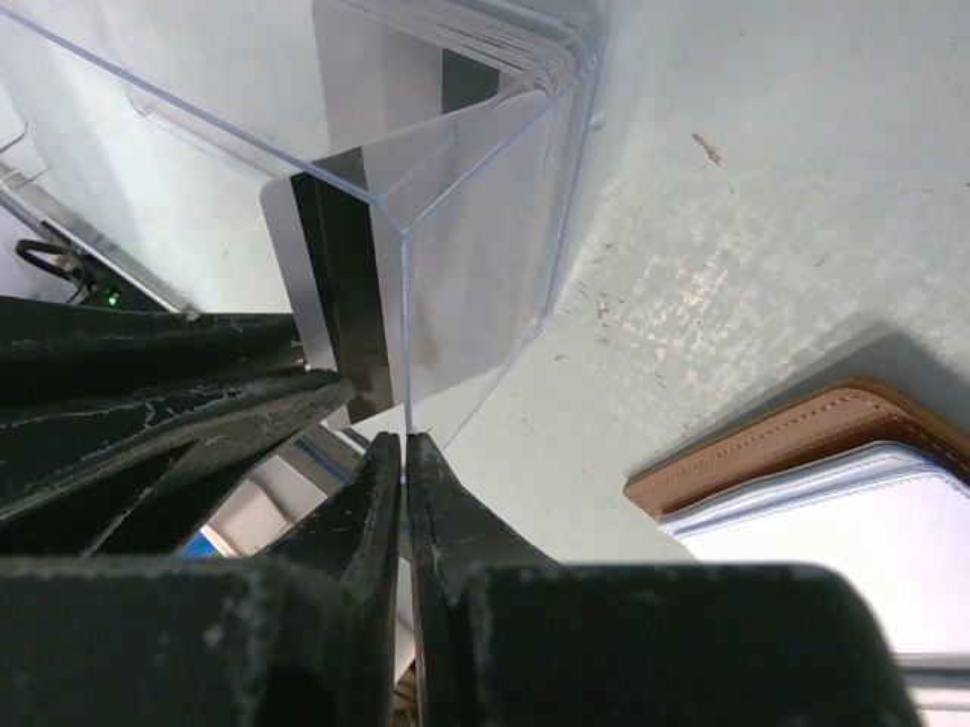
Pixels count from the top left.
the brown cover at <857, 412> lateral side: right
